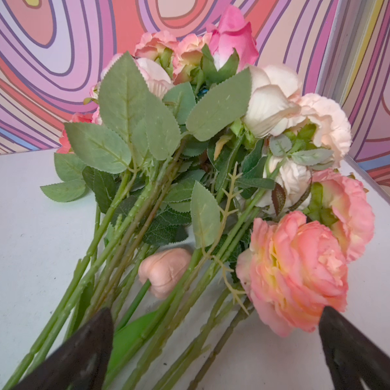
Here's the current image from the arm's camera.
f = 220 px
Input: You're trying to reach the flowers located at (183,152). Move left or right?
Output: left
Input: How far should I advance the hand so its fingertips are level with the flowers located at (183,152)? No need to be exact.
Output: 12 cm
